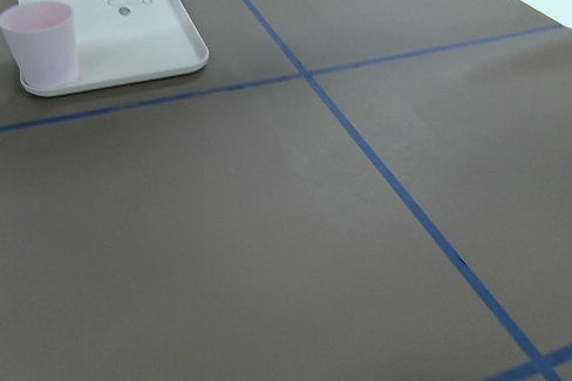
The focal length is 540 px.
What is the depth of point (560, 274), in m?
0.427
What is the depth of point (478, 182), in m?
0.510
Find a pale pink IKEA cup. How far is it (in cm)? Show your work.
Position in the image: (36, 27)
Edges: (33, 3), (43, 88)
Size in the image = √((43 - 33)² + (88 - 3)²) = 86 px
Real size ≈ 9.6 cm
Depth = focal length · real size / size in the image = 540 · 9.6 / 86 = 60.3 cm
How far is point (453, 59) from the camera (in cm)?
69.0
